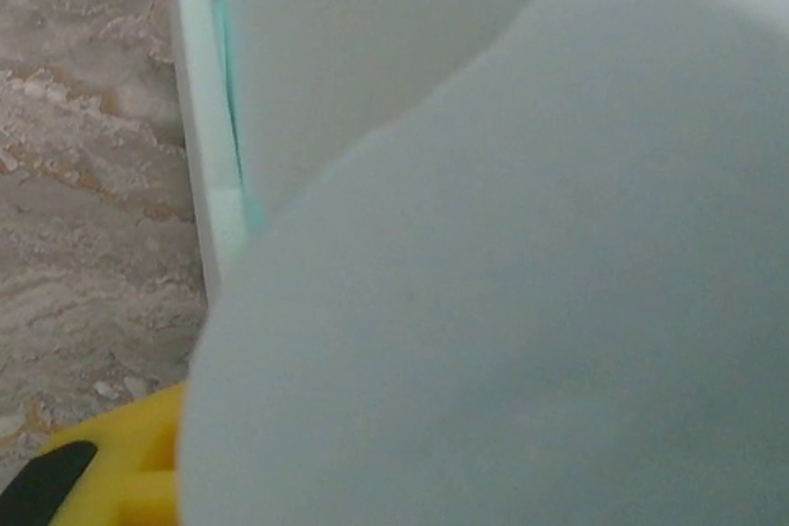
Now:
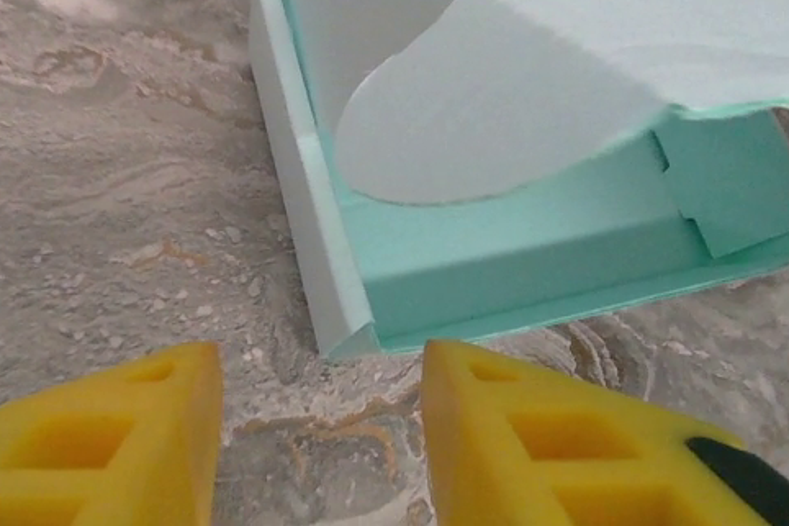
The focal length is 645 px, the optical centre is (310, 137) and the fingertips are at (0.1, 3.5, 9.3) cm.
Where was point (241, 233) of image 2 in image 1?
[147, 386]
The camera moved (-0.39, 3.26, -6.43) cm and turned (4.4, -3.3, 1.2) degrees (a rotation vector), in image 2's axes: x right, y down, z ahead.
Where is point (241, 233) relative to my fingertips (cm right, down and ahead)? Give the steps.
Same point in image 1: (147, 386)
Lens distortion: small
Corrected for the turn = (147, 386) rotated by (-4.4, 3.3, -1.2) degrees = (187, 444)
Parallax in y = 444 - 233 = 211 px
Pixels from centre = 444 - 137 = 307 px
Depth = (focal length * move down - pixels from centre * move ahead) / parallax = (645 * 3.26 - 307 * (-6.43)) / 211 = (2102.7 - (-1974.01)) / 211 = 4076.71 / 211 = 19.3 cm
Right of the camera = (x - centre x) * depth / focal length = (241 - 310) * 19.3 / 645 = -2.1 cm
Down from the camera = (y - centre y) * depth / focal length = (233 - 137) * 19.3 / 645 = 2.9 cm
From the fingertips = (right, down, depth) - fingertips = (-2.1, 2.9, 19.3) - (0.1, 3.5, 9.3) = (-2.2, -0.6, 10.0) cm
Would the fingertips close on that exact spot? no
